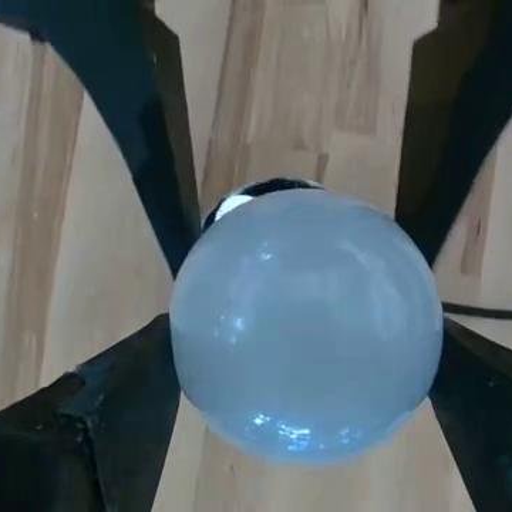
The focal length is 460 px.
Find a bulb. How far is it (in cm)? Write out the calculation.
Position in the image: (307, 310)
Endpoints: (305, 189), (305, 462)
Size in pixels = 462 − 189 = 273 px
Actual size ≈ 5.4 cm
Distance = focal length × actual size ÷ size in pixels = 460 × 5.4 ÷ 273 = 9.1 cm
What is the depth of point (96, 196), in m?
0.228
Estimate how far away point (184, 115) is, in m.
0.102
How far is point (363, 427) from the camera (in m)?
0.087
